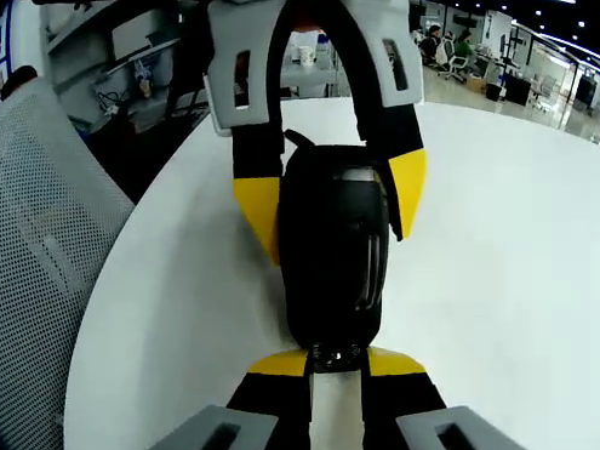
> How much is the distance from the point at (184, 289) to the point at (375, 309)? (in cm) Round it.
13cm.
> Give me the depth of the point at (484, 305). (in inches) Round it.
5in.
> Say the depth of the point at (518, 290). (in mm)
131mm.
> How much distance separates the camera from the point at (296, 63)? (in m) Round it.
0.94m.
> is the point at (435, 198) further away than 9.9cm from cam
Yes.
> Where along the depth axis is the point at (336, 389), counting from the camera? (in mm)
111mm.
